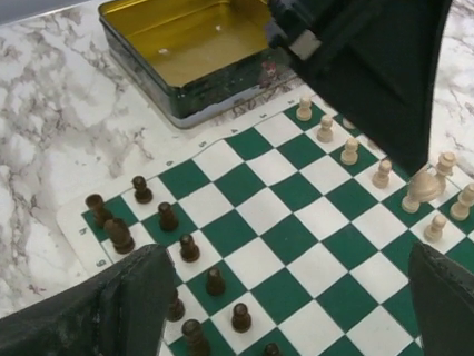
<question>Is the board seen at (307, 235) within a radius of 50cm around the gripper fingertips?
(a) No (b) Yes</question>
<answer>b</answer>
